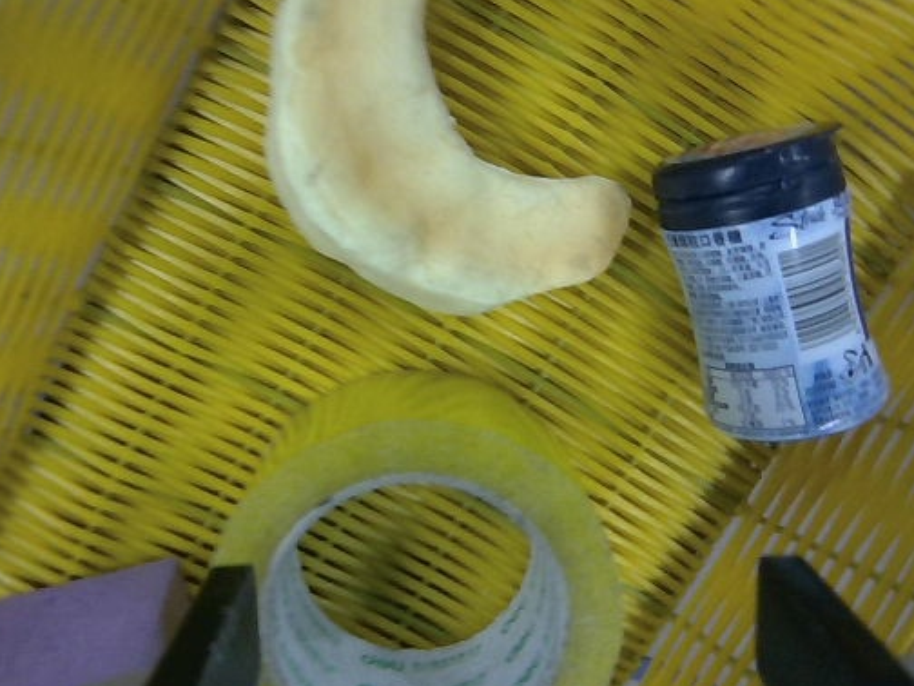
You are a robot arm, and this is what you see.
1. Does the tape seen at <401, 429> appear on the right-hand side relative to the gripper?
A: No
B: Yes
A: No
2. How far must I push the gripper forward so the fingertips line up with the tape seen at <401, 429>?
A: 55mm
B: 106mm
A: 55mm
